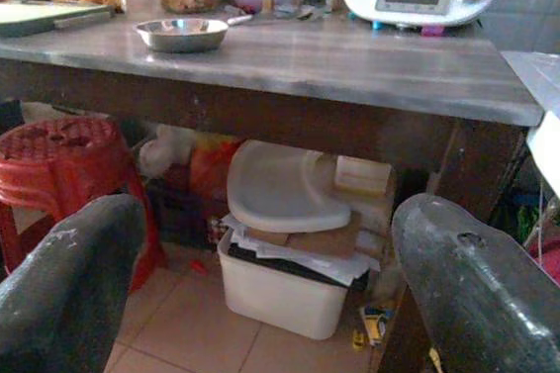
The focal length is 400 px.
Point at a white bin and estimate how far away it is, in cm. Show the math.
Location: (297, 304)
Edge pixels: (220, 264), (337, 323)
Size in the image = sqrt((337 - 220)^2 + (323 - 264)^2) = 131 px
Physical size: about 30.5 cm
Depth = focal length * physical size / size in the image = 400 * 30.5 / 131 = 93.1 cm
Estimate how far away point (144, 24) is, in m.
0.582
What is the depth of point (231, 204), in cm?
97.5
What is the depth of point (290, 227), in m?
0.901
